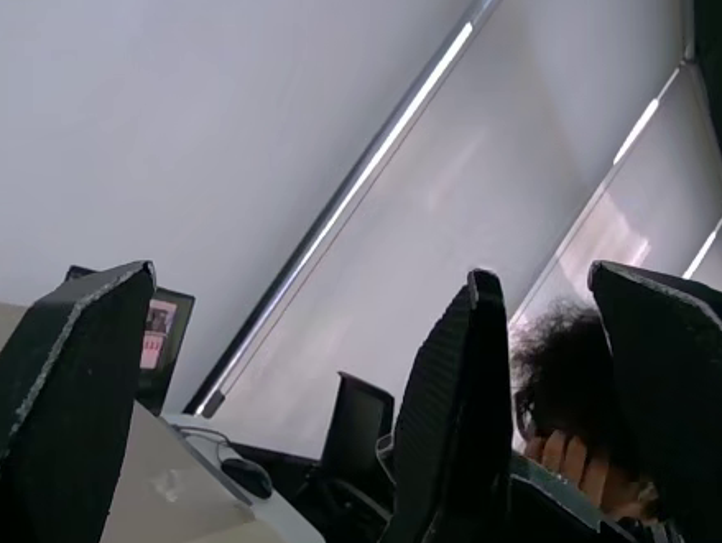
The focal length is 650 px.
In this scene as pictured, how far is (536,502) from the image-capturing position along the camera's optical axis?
16.2 cm

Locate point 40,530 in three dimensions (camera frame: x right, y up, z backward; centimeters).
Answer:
(-3.1, -2.5, -6.4)

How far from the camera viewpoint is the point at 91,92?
78.8 centimetres

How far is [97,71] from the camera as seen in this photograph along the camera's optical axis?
30.83 inches

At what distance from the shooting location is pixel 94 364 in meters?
0.08

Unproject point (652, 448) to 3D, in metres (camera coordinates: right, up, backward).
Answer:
(0.037, -0.022, -0.086)

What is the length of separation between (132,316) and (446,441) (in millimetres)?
56

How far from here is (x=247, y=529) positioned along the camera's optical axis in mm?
721

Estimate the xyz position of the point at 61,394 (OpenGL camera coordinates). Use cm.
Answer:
(-3.1, -1.3, -6.7)

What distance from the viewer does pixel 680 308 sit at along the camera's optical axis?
0.08m

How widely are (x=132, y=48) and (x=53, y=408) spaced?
830mm

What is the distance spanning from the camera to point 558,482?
0.17 metres

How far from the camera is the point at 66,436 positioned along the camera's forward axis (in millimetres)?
69

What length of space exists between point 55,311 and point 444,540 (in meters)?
0.08

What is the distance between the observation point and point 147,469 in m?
0.68
